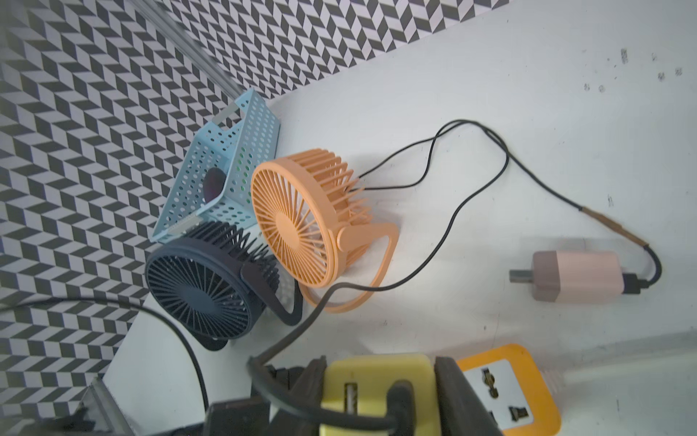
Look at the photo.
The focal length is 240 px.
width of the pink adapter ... 36 mm
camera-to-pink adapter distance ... 162 mm
